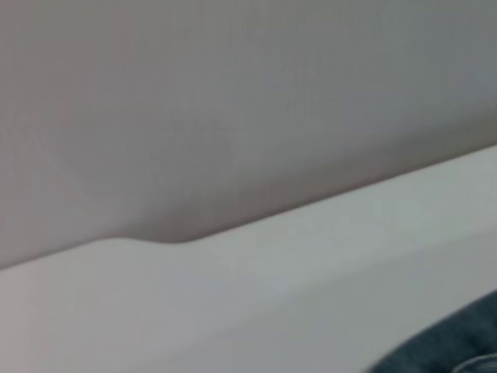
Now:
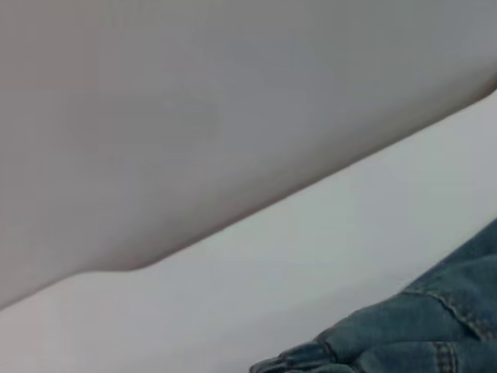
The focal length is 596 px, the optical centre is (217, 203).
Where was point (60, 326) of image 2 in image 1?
[85, 299]
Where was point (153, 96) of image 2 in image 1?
[241, 43]
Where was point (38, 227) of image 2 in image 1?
[80, 179]
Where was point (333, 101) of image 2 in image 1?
[428, 93]
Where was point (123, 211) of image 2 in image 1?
[175, 179]
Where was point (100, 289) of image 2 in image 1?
[135, 264]
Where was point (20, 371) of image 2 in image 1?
[32, 343]
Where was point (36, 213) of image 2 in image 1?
[82, 162]
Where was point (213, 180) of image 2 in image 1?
[279, 161]
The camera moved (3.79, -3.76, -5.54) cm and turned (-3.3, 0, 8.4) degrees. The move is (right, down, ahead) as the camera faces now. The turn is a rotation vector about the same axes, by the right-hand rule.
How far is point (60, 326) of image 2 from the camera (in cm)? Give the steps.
Match in image 1: (85, 299)
Lens distortion: small
Without the rotation = (85, 299) rotated by (3.3, 0, -8.4) degrees = (99, 282)
Disparity in y = 282 - 326 = -44 px
Pixels from centre = 282 - 203 = 79 px
Depth = (focal length * move down - pixels from centre * move ahead) / disparity = (596 * (-3.76) - 79 * (-5.54)) / (-44) = (-2240.96 - (-437.66)) / (-44) = -1803.3 / (-44) = 41.0 cm
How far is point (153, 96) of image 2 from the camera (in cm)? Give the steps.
Match in image 1: (241, 43)
Lens distortion: small
Without the rotation = (241, 43) rotated by (3.3, 0, -8.4) degrees = (215, 4)
Disparity in y = 4 - 96 = -92 px
Pixels from centre = 4 - 203 = -199 px
Depth = (focal length * move down - pixels from centre * move ahead) / disparity = (596 * (-3.76) - (-199) * (-5.54)) / (-92) = (-2240.96 - 1102.46) / (-92) = -3343.42 / (-92) = 36.3 cm
